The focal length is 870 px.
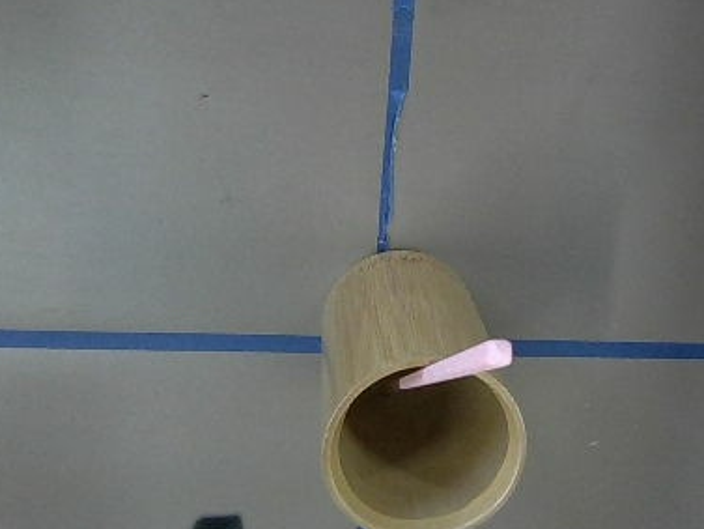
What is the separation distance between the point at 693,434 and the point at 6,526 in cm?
38.5

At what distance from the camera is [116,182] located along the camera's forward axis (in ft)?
1.42

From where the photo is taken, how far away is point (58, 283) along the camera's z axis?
451mm

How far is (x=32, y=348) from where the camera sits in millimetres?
463

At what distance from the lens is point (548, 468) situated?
497 mm

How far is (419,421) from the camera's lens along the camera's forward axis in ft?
1.43

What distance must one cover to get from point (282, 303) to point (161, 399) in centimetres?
8.3

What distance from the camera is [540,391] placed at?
480mm

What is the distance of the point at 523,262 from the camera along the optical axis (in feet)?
1.49

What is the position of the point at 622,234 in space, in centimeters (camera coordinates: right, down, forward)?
(14.3, -1.6, 44.9)

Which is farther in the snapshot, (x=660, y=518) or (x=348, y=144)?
(x=660, y=518)

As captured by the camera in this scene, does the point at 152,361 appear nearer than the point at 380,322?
No

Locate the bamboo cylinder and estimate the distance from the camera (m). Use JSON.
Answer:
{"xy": [419, 421], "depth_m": 0.434}

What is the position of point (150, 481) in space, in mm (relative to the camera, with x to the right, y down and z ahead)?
(-108, 117, 492)

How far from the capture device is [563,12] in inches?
16.09

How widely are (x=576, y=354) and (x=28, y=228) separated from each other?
0.950 feet

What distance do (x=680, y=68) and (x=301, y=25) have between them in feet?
0.62

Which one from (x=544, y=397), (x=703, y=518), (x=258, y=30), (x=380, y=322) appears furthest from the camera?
(x=703, y=518)
